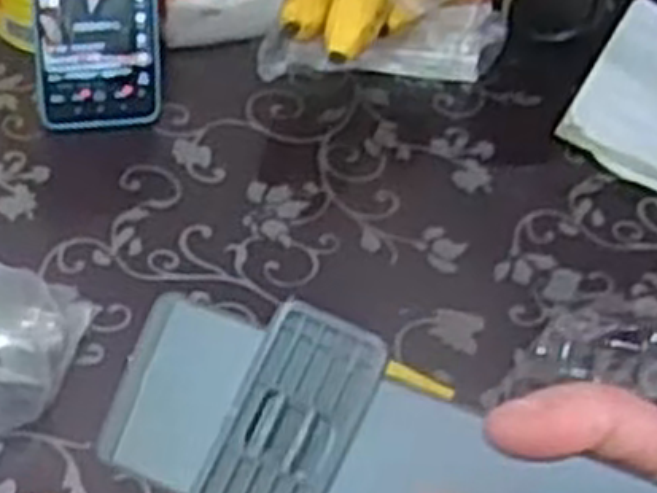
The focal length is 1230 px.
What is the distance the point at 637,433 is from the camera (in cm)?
24.1

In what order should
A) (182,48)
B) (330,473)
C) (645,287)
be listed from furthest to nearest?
(182,48) > (645,287) > (330,473)

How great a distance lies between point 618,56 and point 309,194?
247 millimetres

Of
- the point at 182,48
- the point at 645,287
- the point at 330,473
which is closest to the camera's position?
the point at 330,473

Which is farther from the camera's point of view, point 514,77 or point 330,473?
point 514,77

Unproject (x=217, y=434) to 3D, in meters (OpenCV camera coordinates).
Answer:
(-0.023, 0.039, 0.250)

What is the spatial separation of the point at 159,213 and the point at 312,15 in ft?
0.52

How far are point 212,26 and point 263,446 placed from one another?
0.64 meters

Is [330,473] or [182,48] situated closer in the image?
[330,473]

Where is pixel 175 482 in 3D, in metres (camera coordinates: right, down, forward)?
(-0.031, 0.048, 0.249)

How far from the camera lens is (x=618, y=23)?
2.968 ft

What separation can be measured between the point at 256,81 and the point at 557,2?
21.2cm

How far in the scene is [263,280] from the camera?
748 mm

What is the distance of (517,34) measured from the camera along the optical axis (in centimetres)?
87.5

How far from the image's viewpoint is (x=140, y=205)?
2.527 feet

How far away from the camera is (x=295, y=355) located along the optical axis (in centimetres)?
25.0

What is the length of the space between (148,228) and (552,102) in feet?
0.96

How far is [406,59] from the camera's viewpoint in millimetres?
869

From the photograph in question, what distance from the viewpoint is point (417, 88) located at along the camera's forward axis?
0.87 m

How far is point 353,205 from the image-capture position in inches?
31.31

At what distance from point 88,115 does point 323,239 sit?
0.587 ft

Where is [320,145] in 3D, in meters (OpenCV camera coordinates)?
(-0.006, -0.067, 0.823)
